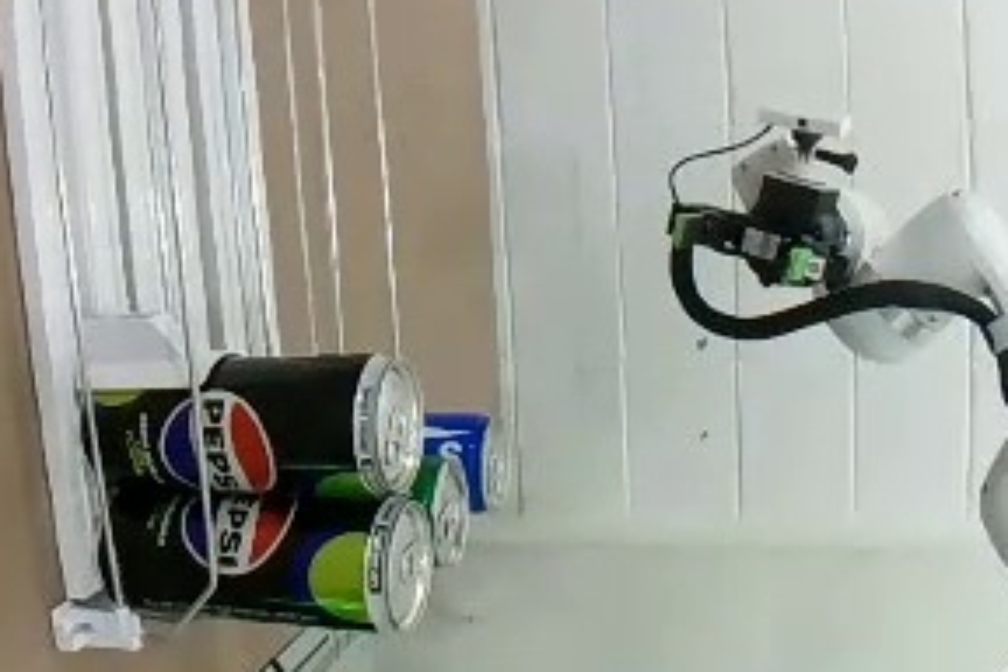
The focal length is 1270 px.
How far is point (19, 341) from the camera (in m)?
0.495
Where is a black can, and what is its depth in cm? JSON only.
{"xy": [281, 418], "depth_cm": 48.2}
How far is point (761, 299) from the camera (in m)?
1.958
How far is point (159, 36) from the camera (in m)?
0.572
